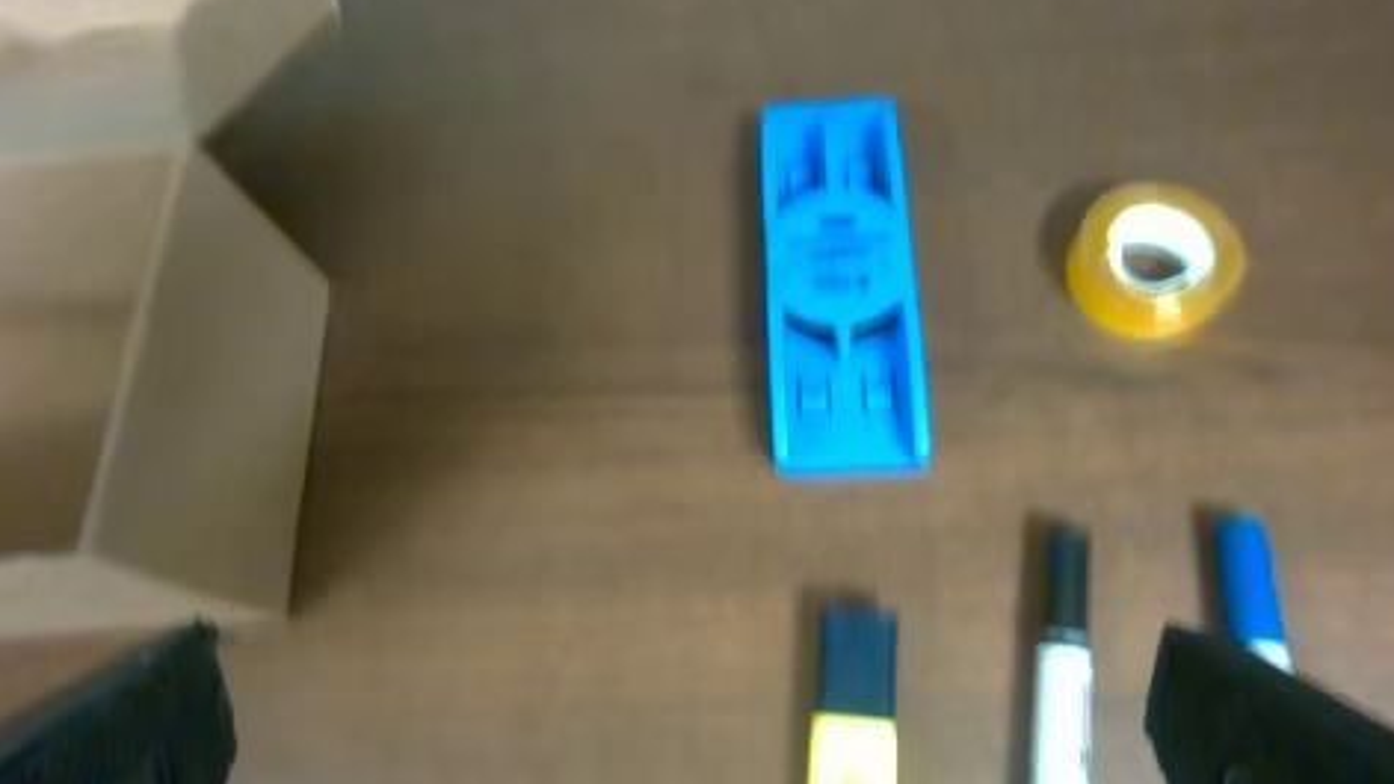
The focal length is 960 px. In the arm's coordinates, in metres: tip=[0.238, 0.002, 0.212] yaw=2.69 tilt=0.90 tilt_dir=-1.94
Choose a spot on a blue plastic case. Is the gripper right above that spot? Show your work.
Blue plastic case: pixel (847, 383)
Where the gripper would land: (777, 764)
Offset right in the picture: about 0.029 m
Offset up in the picture: about 0.123 m
Picture right, in the arm's axes = (cos(yaw), sin(yaw)) = (cos(2.69), sin(2.69)) = (-0.900, 0.436)
Picture up, in the arm's axes = (-sin(yaw), cos(yaw)) = (-0.436, -0.900)
Move = offset right * picture right + offset up * picture up = 0.029 * (-0.900, 0.436) + 0.123 * (-0.436, -0.900) = (-0.080, -0.098) m
Goal = tip + move = (0.238, 0.002) + (-0.080, -0.098) = (0.158, -0.096) m
Length of the move = sqrt((-0.080)^2 + (-0.098)^2) = 0.127 m
Lined up (within 0.02 m)? 0.127 >= 0.02, so no
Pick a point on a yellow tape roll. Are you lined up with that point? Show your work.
Yellow tape roll: pixel (1158, 255)
Where the gripper would land: (777, 764)
Offset right in the picture: about 0.146 m
Offset up in the picture: about 0.170 m
Picture right, in the arm's axes = (cos(yaw), sin(yaw)) = (cos(2.69), sin(2.69)) = (-0.900, 0.436)
Picture up, in the arm's axes = (-sin(yaw), cos(yaw)) = (-0.436, -0.900)
Move = offset right * picture right + offset up * picture up = 0.146 * (-0.900, 0.436) + 0.170 * (-0.436, -0.900) = (-0.206, -0.089) m
Goal = tip + move = (0.238, 0.002) + (-0.206, -0.089) = (0.032, -0.087) m
Length of the move = sqrt((-0.206)^2 + (-0.089)^2) = 0.224 m
Lined up (within 0.02 m)? 0.224 >= 0.02, so no
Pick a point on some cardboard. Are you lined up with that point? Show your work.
Cardboard: pixel (45, 306)
Where the gripper would land: (777, 764)
Offset right in the picture: about -0.293 m
Offset up in the picture: about 0.169 m
Picture right, in the arm's axes = (cos(yaw), sin(yaw)) = (cos(2.69), sin(2.69)) = (-0.900, 0.436)
Picture up, in the arm's axes = (-sin(yaw), cos(yaw)) = (-0.436, -0.900)
Move = offset right * picture right + offset up * picture up = -0.293 * (-0.900, 0.436) + 0.169 * (-0.436, -0.900) = (0.190, -0.280) m
Goal = tip + move = (0.238, 0.002) + (0.190, -0.280) = (0.428, -0.278) m
Length of the move = sqrt(0.190^2 + (-0.280)^2) = 0.338 m
Lined up (within 0.02 m)? 0.338 >= 0.02, so no
